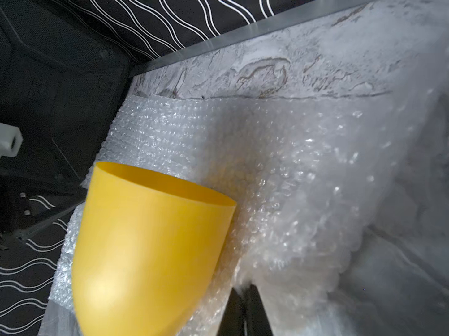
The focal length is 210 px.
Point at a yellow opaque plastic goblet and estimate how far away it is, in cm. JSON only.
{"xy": [148, 255], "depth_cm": 9.7}
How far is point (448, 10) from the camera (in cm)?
9.7
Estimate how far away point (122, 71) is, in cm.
34.2
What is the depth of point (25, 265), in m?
0.416
